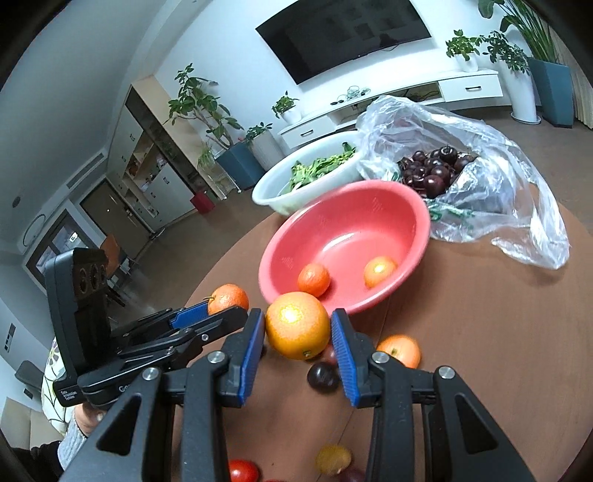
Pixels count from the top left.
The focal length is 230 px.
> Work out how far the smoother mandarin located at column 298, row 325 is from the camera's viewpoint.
0.11 metres.
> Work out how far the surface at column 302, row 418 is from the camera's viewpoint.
0.17 metres.
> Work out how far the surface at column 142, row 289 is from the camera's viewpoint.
2.66 metres.
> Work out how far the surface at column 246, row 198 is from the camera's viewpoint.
2.46 metres.
